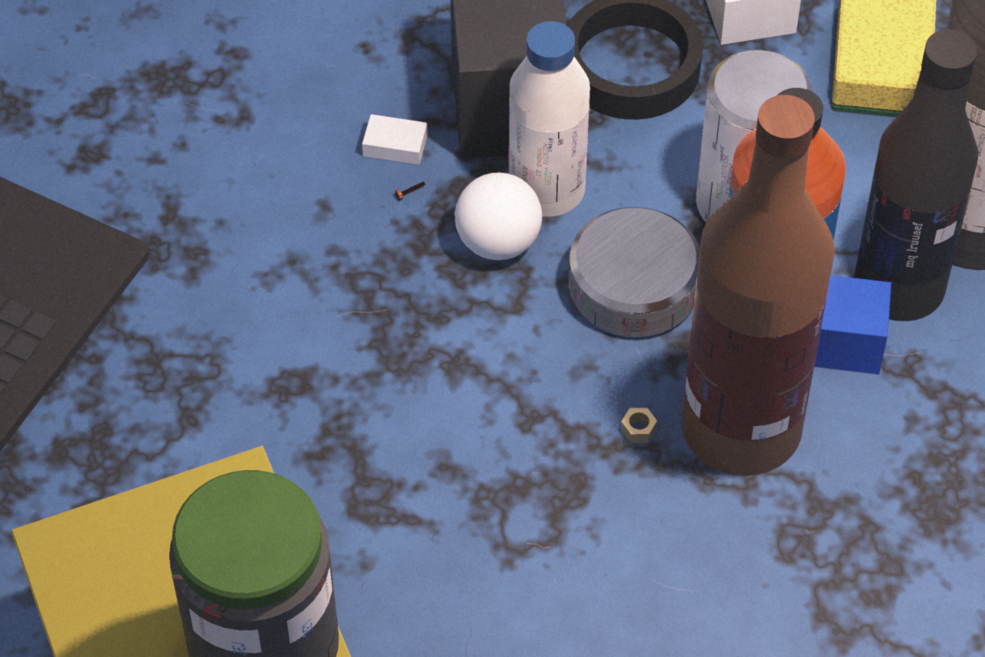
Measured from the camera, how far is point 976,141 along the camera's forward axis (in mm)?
1576

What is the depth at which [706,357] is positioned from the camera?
1507 millimetres

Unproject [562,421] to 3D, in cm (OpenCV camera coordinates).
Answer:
(4.4, 5.8, 160.9)

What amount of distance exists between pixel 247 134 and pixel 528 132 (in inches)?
8.58

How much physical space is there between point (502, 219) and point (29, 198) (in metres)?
0.32

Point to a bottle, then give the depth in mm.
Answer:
[923, 183], 1538 mm

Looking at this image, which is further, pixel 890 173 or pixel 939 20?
pixel 939 20

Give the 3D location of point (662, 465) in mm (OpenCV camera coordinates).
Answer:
(105, 85, 1589)

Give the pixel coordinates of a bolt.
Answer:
(412, 188)

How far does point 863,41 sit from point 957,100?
0.839ft

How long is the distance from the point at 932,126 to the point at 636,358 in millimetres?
250

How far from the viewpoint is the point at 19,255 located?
1669 mm

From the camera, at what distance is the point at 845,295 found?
63.45 inches

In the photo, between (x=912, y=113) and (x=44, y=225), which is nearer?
(x=912, y=113)

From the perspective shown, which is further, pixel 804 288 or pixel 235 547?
pixel 804 288

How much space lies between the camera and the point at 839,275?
167.4 centimetres

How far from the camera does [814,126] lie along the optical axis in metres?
1.52

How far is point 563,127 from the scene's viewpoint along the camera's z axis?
5.342ft

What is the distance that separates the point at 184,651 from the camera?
4.634 ft
